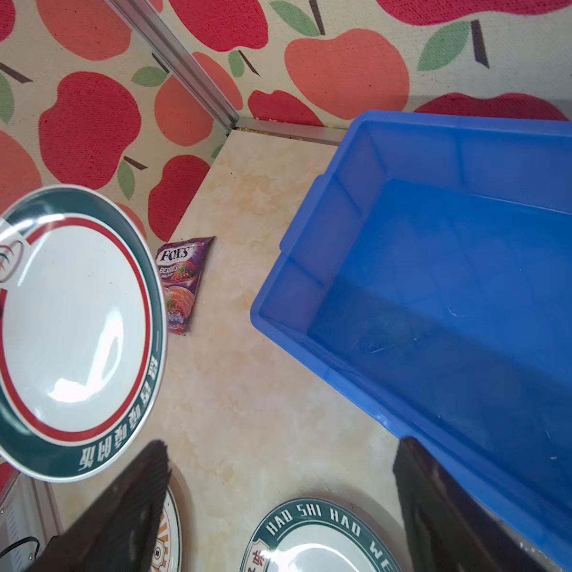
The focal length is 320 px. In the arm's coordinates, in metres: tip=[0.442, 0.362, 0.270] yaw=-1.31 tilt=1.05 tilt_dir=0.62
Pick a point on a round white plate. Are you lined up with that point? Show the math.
Round white plate: at (168, 543)
Spot straight below the gripper: (425, 451)
Gap right in the picture ~ -0.323 m
Gap up in the picture ~ -0.094 m
Picture right, in the arm's axes = (cos(yaw), sin(yaw)) = (cos(-1.31), sin(-1.31)) = (0.258, -0.966)
Picture up, in the arm's axes = (-sin(yaw), cos(yaw)) = (0.966, 0.258)
Move = gap right * picture right + gap up * picture up = -0.323 * (0.258, -0.966) + (-0.094) * (0.966, 0.258) = (-0.174, 0.288) m
New position = tip + move = (0.442, 0.362) + (-0.174, 0.288) = (0.268, 0.650) m
Distance to move = sqrt((-0.174)**2 + 0.288**2) = 0.336 m
Lined up (within 0.02 m)? 0.336 >= 0.02, so no
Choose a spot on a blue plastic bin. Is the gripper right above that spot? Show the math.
Blue plastic bin: at (499, 284)
Spot straight below the gripper: (425, 451)
Gap right in the picture ~ 0.092 m
Gap up in the picture ~ 0.128 m
Picture right, in the arm's axes = (cos(yaw), sin(yaw)) = (cos(-1.31), sin(-1.31)) = (0.258, -0.966)
Picture up, in the arm's axes = (-sin(yaw), cos(yaw)) = (0.966, 0.258)
Move = gap right * picture right + gap up * picture up = 0.092 * (0.258, -0.966) + 0.128 * (0.966, 0.258) = (0.147, -0.056) m
New position = tip + move = (0.442, 0.362) + (0.147, -0.056) = (0.589, 0.306) m
Distance to move = sqrt(0.147**2 + (-0.056)**2) = 0.157 m
Lined up (within 0.02 m)? 0.157 >= 0.02, so no
